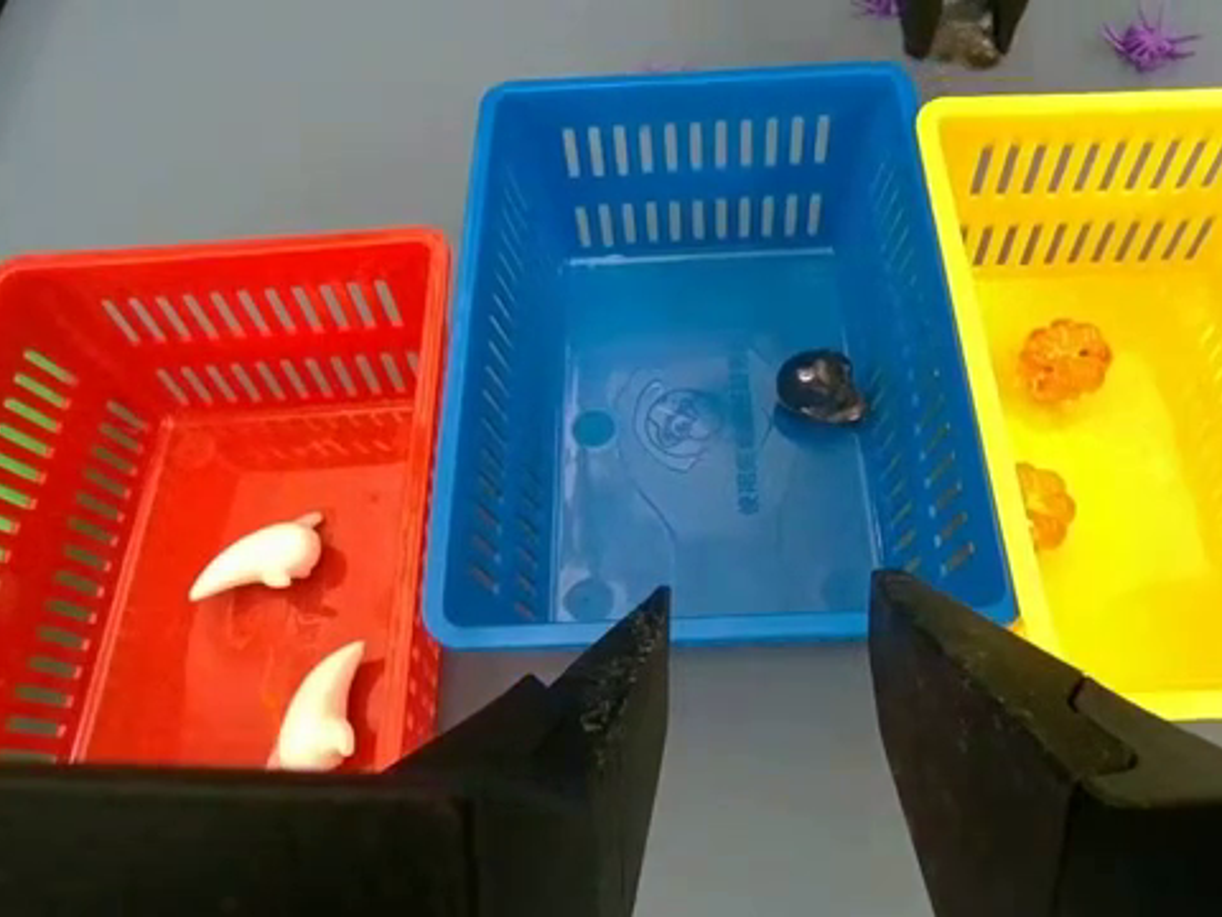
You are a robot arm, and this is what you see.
1. Based on this photo, what's the distance between the red basket located at (189, 385) and the blue basket located at (698, 238)?
[A] 30.4cm
[B] 119.3cm
[C] 60.2cm
[D] 15.4cm
[D]
2. Planning a pinch grasp on the blue basket located at (698, 238): how wide is it?
[A] 21.0cm
[B] 11.0cm
[B]
